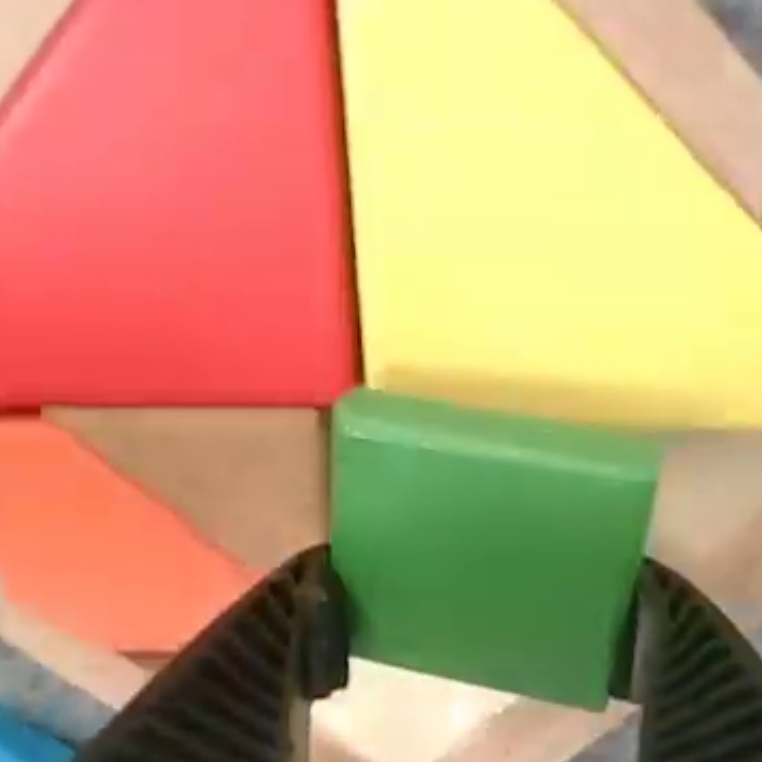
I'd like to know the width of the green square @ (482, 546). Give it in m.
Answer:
The green square @ (482, 546): about 0.036 m.
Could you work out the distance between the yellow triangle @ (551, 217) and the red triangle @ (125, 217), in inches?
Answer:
It comes to 1.9 in.
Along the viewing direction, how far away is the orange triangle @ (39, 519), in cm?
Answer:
Approximately 13.0 cm.
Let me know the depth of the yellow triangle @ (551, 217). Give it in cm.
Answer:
The depth is 11.2 cm.
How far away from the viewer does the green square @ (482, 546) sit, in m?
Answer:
0.114 m.
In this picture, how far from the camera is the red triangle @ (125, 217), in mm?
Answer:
111 mm.
